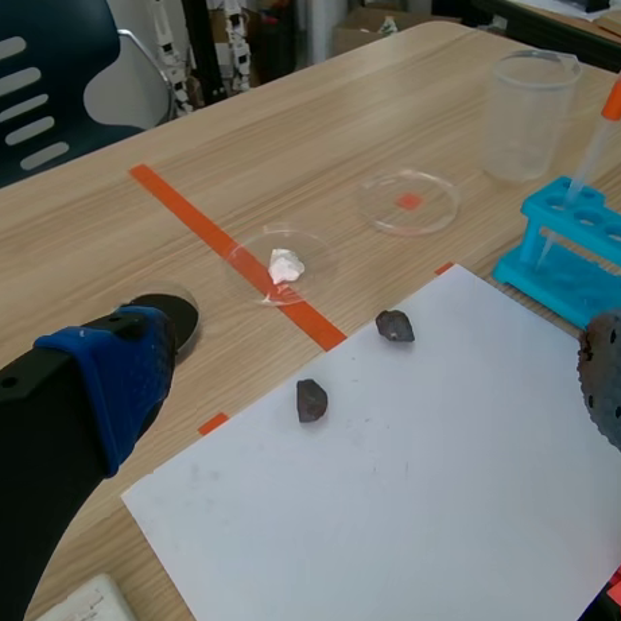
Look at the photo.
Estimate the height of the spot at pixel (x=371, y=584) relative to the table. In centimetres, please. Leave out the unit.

0.0

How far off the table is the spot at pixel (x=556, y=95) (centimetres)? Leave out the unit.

8.5

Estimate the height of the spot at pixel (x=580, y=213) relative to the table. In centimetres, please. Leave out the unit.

6.9

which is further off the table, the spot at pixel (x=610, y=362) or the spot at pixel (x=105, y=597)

spot at pixel (x=610, y=362)

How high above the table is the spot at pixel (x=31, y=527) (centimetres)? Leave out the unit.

21.4

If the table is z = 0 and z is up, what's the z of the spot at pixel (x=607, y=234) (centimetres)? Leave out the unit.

7.3

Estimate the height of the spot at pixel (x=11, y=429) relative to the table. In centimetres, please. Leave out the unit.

22.8

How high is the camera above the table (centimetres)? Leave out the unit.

28.8

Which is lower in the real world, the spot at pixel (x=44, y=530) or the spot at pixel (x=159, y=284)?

spot at pixel (x=159, y=284)

